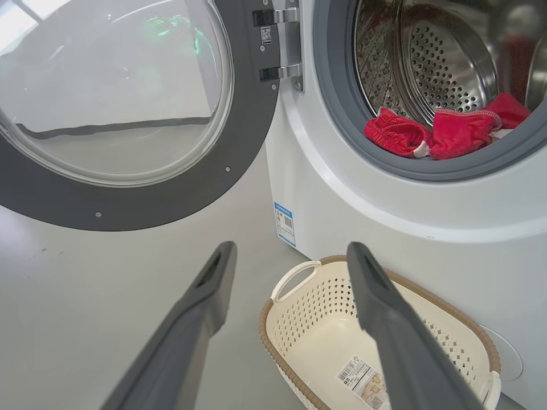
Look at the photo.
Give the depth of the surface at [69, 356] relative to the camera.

From where the picture was taken, the surface at [69, 356] is about 522mm away.

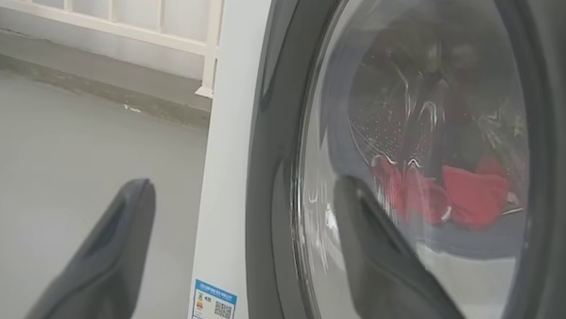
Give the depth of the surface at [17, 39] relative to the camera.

From where the picture was taken, the surface at [17, 39] is about 1499mm away.

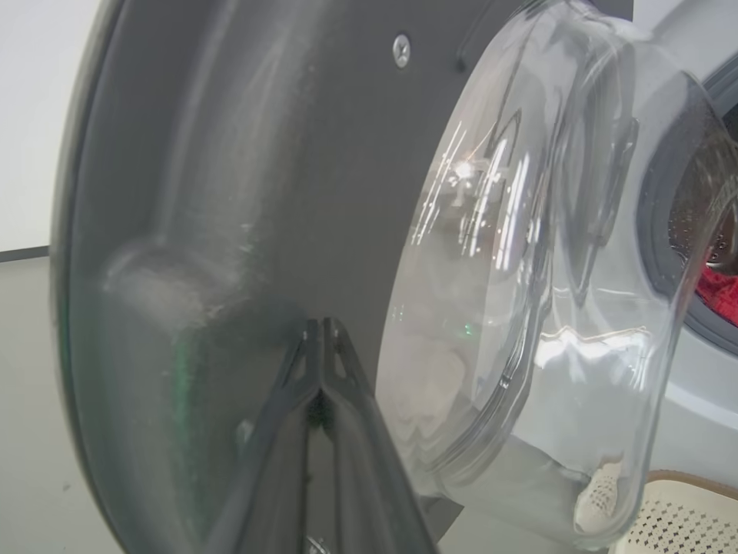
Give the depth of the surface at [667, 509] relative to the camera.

From where the picture was taken, the surface at [667, 509] is about 505mm away.

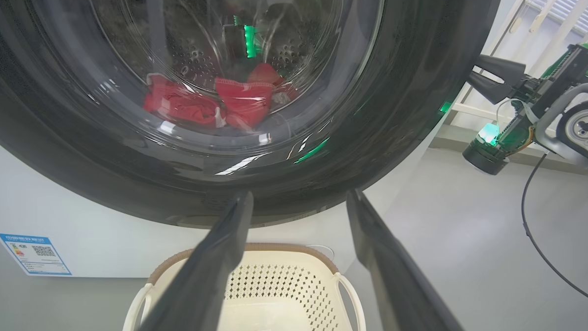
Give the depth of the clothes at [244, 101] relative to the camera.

From where the picture was taken, the clothes at [244, 101] is about 338mm away.

